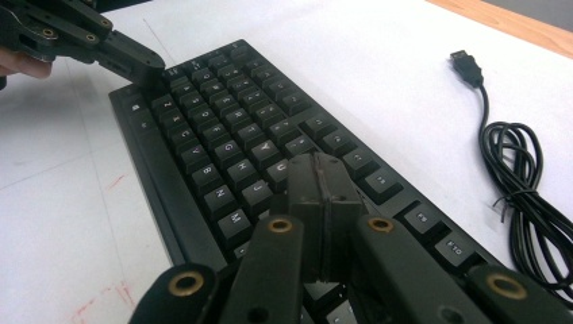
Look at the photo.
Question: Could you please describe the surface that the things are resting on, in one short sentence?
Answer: They are resting on a white surface with some reddish marks on it.

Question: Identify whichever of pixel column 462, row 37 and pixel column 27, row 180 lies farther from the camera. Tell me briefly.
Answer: Pixel column 462, row 37 is the farther one.

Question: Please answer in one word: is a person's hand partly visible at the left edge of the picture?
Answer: Yes

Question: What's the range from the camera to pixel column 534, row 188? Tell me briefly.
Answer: I'd say 16.8 cm.

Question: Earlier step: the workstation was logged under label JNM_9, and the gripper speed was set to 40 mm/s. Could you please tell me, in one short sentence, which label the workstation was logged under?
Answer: The workstation was logged under label JNM_9.

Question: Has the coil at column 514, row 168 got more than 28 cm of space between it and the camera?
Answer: No

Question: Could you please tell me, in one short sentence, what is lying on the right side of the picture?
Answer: It is a coiled black cable with a USB plug.

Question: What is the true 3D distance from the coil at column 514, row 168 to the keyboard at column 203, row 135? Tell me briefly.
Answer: My estimate is 20.2 cm.

